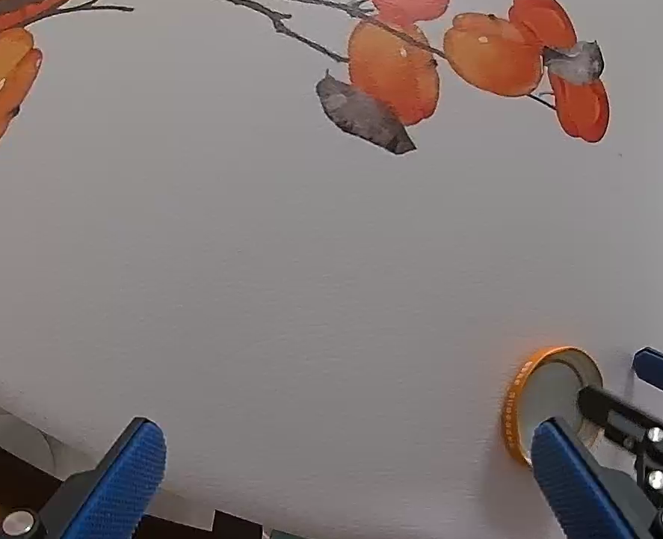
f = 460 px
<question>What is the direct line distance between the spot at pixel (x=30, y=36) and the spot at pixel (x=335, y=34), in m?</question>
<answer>0.121 m</answer>
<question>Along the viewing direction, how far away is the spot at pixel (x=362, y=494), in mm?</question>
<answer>147 mm</answer>
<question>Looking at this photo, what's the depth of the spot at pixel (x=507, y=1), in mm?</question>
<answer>197 mm</answer>
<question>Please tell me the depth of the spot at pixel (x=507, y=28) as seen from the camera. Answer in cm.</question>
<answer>19.3 cm</answer>
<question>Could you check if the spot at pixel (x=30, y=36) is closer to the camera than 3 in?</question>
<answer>no</answer>
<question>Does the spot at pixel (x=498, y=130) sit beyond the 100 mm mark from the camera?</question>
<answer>yes</answer>
